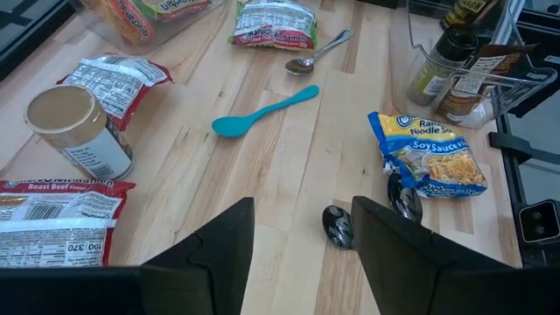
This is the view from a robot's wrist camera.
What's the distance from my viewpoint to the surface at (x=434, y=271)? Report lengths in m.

0.059 m

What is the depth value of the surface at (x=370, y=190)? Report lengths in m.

0.364 m

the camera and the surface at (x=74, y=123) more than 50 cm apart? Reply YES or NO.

NO

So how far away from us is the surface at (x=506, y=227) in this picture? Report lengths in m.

0.353 m

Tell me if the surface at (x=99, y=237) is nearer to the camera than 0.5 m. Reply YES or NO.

YES

